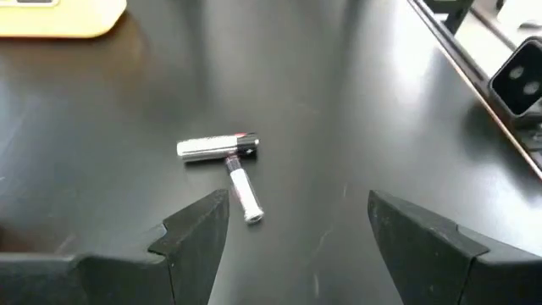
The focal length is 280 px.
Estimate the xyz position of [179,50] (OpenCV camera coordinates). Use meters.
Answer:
(-0.098, -0.111, 0.284)

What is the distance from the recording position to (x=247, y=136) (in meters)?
0.19

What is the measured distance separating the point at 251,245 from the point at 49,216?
119 mm

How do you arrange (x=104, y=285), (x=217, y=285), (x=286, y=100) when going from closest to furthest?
1. (x=104, y=285)
2. (x=217, y=285)
3. (x=286, y=100)

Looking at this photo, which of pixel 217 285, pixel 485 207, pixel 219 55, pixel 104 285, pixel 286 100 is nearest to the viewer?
pixel 104 285

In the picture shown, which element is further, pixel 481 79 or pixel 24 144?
pixel 481 79

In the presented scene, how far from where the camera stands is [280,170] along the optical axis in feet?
0.61

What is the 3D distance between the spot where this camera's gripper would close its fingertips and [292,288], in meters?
0.06

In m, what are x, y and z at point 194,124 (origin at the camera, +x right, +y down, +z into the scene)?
(-0.062, -0.026, 0.213)

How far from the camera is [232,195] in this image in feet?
0.57

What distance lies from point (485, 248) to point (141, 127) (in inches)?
8.40

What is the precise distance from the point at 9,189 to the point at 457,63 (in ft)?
1.28

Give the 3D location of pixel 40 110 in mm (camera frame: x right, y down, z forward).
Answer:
(-187, -37, 217)

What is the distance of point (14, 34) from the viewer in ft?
0.92

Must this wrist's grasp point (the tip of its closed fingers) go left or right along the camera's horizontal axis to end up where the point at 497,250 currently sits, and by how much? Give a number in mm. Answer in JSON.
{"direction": "right", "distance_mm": 40}

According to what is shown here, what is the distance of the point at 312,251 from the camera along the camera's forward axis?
0.498ft

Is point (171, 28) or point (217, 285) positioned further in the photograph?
point (171, 28)

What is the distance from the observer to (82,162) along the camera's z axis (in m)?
0.18

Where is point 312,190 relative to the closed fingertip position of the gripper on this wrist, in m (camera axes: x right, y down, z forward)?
(0.015, 0.002, 0.068)

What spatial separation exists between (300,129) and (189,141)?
0.08m

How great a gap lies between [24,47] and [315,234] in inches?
13.34

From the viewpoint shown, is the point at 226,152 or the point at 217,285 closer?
the point at 217,285

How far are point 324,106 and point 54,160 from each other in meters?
0.20

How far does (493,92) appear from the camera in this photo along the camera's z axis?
0.23m

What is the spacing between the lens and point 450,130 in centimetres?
21.9

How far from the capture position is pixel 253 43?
300 millimetres

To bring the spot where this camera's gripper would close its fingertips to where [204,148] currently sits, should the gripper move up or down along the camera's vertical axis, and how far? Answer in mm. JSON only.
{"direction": "up", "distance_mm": 24}
